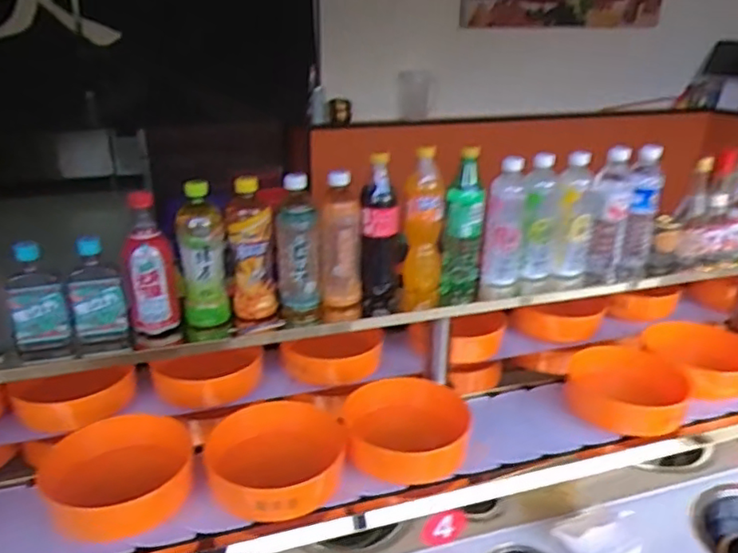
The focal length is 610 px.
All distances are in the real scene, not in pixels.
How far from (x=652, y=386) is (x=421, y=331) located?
406 mm

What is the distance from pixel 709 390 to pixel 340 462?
707 mm

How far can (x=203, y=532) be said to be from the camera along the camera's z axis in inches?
33.43

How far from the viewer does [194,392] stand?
1.153m

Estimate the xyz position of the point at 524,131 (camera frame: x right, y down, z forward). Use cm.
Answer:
(26.7, -25.0, 104.8)

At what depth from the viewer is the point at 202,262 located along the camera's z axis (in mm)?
923

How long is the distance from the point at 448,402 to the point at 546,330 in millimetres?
381

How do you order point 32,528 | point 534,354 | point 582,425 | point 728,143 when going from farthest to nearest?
point 534,354
point 728,143
point 582,425
point 32,528

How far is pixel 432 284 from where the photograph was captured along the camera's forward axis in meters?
1.061

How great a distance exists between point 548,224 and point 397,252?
0.276 metres

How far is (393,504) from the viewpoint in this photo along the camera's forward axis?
0.917 m

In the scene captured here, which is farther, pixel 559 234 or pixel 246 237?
pixel 559 234

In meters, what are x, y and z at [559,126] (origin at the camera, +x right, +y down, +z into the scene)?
(0.331, -0.261, 1.062)

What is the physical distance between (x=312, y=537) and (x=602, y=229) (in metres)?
0.726

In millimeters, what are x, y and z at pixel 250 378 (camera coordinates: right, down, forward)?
(-225, 193, 1158)

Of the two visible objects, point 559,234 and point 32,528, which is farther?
point 559,234

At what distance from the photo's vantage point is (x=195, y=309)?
0.963 meters

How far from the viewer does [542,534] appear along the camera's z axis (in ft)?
2.990

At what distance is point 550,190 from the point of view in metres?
1.062

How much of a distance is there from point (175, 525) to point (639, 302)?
1085 mm

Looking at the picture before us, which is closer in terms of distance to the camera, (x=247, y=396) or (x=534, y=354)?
(x=247, y=396)

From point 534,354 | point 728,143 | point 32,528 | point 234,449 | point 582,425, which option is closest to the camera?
point 32,528

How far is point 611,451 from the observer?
100.4 centimetres
